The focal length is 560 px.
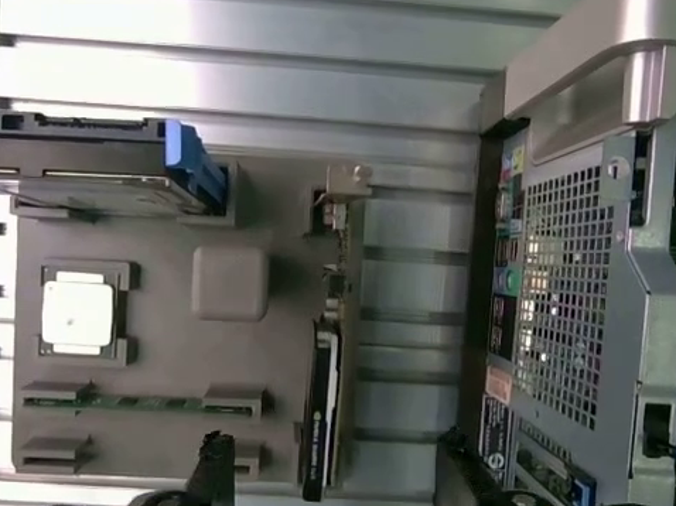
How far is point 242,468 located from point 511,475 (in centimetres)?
16.6

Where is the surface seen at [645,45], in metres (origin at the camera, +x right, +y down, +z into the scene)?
(0.111, -0.075, 0.209)

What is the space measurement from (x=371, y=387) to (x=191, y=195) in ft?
0.61

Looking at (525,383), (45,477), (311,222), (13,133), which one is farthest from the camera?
(45,477)

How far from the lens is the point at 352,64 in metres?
0.36

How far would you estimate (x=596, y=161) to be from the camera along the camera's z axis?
24.3 cm

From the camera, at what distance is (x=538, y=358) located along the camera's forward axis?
0.28 metres

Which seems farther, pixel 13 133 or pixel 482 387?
pixel 482 387

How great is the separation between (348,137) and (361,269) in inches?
3.40

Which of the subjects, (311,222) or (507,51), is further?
(507,51)

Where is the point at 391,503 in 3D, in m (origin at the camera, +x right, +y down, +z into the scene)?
(0.035, 0.167, 0.362)

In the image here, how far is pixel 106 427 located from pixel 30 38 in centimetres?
25.4

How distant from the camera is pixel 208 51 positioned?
1.177 feet

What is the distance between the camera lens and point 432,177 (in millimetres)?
369

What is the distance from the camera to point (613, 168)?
21.7 centimetres

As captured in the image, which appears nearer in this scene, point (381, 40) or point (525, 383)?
point (525, 383)

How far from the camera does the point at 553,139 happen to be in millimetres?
300

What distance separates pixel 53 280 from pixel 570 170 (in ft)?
0.96

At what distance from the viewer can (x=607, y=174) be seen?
8.56 inches

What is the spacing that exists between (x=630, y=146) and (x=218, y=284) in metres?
0.17

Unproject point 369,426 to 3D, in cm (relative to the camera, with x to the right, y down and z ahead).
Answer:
(2.1, 11.4, 36.2)

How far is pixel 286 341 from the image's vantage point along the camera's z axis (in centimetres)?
35.4

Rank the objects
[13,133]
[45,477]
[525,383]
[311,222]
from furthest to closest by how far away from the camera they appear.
[45,477] → [311,222] → [525,383] → [13,133]
